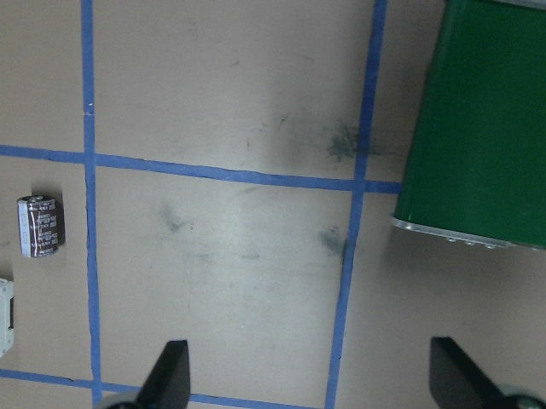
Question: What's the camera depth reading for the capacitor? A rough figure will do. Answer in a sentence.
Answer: The capacitor lies at roughly 35 cm from the camera.

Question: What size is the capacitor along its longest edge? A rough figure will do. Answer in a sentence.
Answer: From one end to the other, the capacitor is roughly 5 cm.

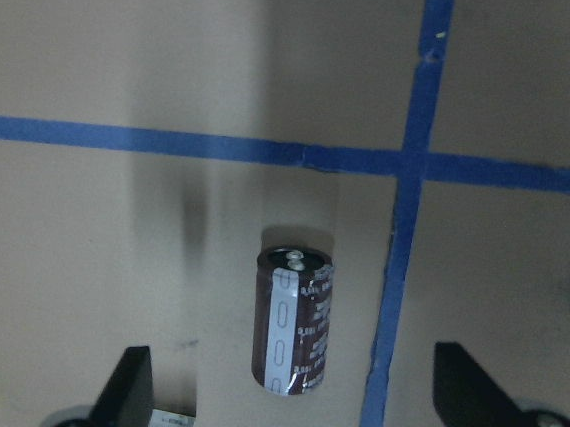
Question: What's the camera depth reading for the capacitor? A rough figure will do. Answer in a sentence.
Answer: The capacitor lies at roughly 17 cm from the camera.

